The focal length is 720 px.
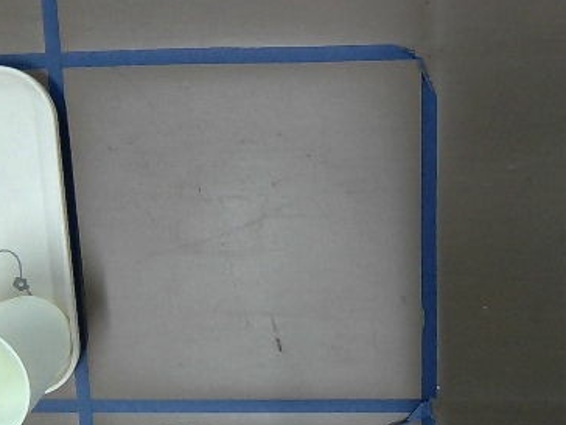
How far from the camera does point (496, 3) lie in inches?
16.99

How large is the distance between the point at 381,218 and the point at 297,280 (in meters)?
0.071

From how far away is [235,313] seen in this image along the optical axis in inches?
19.61

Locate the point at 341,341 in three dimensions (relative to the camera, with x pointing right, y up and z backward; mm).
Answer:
(40, -88, -492)

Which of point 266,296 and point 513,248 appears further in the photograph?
point 266,296

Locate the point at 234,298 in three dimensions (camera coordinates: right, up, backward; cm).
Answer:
(-3.3, -5.8, -49.6)

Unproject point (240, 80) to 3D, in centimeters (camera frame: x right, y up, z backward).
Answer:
(-2.7, 8.5, -46.4)

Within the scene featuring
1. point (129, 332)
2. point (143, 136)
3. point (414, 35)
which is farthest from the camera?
point (129, 332)

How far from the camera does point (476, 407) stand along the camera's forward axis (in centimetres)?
48.8

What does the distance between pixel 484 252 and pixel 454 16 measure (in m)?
0.154

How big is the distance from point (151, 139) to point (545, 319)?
0.938ft

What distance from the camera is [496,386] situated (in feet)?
1.584

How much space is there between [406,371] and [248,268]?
12.8 centimetres

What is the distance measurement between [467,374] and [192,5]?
303 millimetres

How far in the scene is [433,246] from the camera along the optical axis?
1.539 feet

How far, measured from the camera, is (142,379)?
51.8cm

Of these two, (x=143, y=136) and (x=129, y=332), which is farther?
(x=129, y=332)

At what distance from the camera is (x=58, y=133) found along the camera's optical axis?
1.600 feet

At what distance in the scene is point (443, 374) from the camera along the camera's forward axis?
486mm

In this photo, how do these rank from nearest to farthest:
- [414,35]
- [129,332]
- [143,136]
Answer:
[414,35]
[143,136]
[129,332]

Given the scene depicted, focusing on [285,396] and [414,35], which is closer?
[414,35]

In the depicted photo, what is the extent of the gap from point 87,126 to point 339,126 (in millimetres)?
165

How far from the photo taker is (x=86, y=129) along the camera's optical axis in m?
0.486
